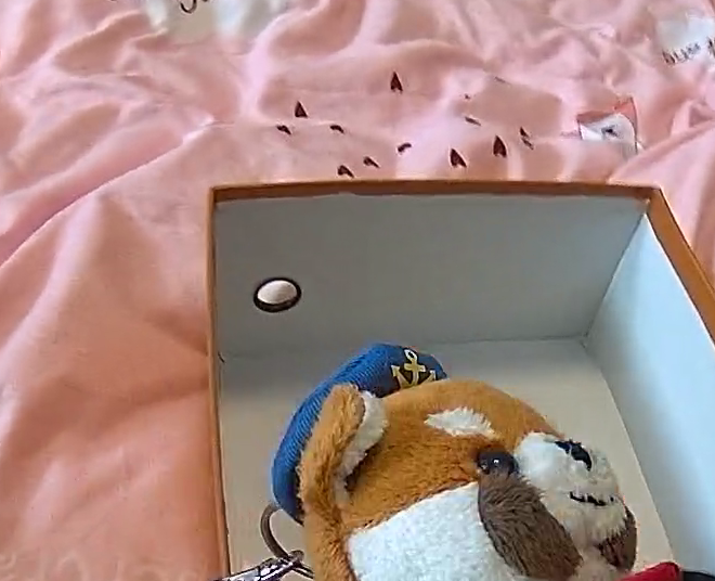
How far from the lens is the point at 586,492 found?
0.416 feet

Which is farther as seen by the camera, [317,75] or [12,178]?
[317,75]

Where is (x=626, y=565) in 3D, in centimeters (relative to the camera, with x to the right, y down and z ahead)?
(4.6, 4.7, 12.8)

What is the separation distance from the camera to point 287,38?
2.015 ft

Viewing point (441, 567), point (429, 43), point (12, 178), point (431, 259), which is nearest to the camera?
point (441, 567)

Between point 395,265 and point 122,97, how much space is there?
0.253 m

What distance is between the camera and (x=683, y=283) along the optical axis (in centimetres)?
35.7

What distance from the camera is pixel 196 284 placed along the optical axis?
1.375 feet

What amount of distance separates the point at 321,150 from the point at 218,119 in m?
0.095

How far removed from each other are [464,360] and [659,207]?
0.439 feet

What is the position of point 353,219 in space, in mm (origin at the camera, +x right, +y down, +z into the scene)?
(-2, -32, 367)

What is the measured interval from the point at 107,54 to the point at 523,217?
354mm

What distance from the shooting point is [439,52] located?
634 mm

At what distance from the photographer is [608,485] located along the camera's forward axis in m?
0.130

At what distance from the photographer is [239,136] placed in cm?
48.2

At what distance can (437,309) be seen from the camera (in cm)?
42.2

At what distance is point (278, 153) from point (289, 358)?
130 millimetres

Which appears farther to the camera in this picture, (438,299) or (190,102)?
(190,102)

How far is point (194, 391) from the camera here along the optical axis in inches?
15.77

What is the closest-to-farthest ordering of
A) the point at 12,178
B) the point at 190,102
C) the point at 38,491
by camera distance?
the point at 38,491
the point at 12,178
the point at 190,102

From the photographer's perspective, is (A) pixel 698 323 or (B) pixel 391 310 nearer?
(A) pixel 698 323

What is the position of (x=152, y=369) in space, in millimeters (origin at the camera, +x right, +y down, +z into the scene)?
(-102, 36, 393)

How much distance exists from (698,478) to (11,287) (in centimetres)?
35.1
